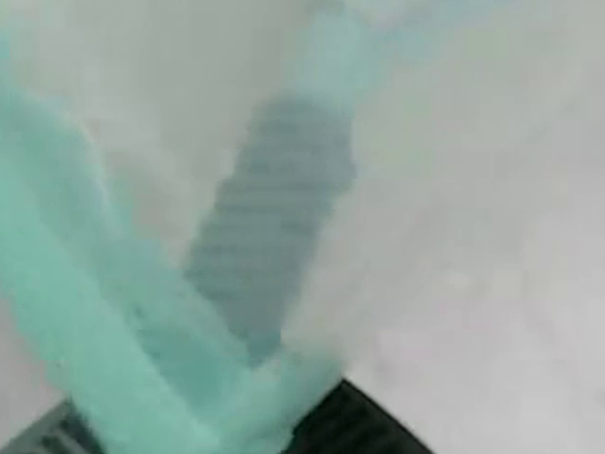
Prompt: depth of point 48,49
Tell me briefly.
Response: Close to 15.9 centimetres.

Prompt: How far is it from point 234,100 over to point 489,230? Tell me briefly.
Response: Best guess: 5.2 centimetres.

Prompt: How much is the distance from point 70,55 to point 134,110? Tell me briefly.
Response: Estimated: 1.6 centimetres.

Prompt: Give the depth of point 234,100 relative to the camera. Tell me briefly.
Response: It's about 15.6 centimetres away.

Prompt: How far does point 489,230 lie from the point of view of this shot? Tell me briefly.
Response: Around 15.8 centimetres.

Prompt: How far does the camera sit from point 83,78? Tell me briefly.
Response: Point 83,78 sits about 15.8 centimetres away.

